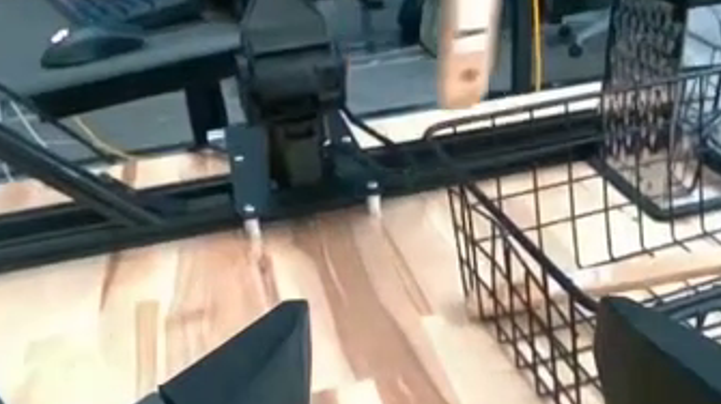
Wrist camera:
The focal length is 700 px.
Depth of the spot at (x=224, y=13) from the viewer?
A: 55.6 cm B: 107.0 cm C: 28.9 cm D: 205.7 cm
B
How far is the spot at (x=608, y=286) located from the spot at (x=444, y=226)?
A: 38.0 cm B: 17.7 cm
B
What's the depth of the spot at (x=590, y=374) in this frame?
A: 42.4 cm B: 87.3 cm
A
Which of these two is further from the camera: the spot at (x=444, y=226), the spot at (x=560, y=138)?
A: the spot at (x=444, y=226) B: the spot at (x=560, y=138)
B
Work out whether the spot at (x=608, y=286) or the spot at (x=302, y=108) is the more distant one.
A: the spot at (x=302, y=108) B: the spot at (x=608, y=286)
A
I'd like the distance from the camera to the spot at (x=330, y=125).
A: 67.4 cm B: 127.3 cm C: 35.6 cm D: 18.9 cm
A
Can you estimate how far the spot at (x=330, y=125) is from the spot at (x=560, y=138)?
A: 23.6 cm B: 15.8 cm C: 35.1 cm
A
